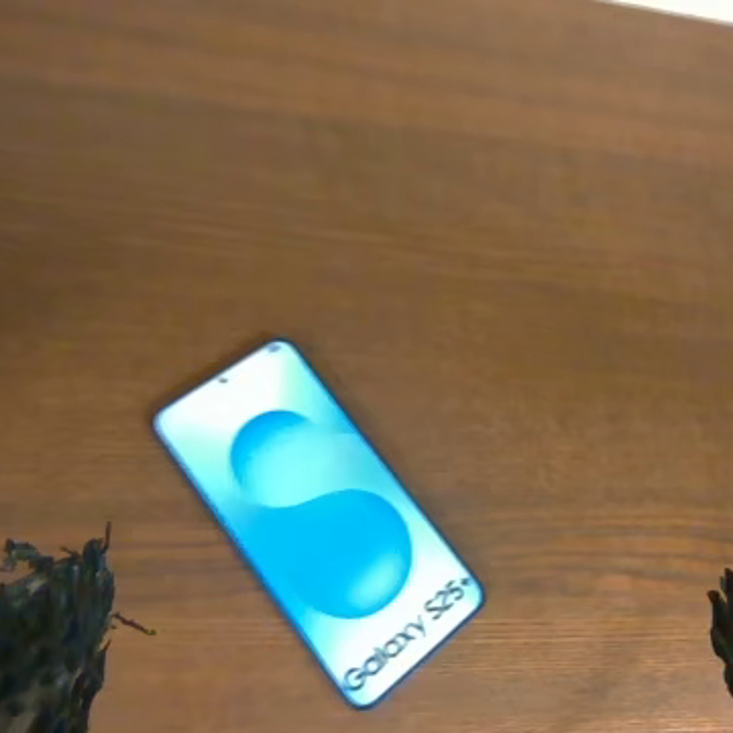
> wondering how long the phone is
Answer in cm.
15.6 cm
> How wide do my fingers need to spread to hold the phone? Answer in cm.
7.4 cm
